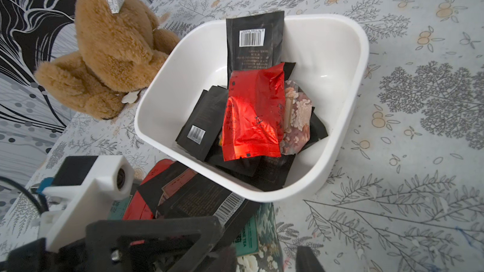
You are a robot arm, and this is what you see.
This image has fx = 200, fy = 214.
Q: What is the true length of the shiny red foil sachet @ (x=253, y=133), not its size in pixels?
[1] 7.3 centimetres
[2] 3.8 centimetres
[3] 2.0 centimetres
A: [1] 7.3 centimetres
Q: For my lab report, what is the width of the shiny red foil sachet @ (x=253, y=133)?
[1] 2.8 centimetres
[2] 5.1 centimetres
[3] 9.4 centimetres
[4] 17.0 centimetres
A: [2] 5.1 centimetres
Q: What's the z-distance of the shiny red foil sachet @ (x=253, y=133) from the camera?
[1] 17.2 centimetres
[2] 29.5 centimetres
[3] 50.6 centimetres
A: [1] 17.2 centimetres
